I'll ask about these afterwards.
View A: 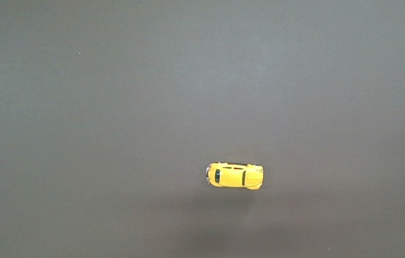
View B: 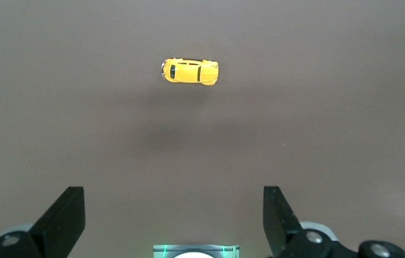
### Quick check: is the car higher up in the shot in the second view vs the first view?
yes

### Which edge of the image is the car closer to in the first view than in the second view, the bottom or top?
bottom

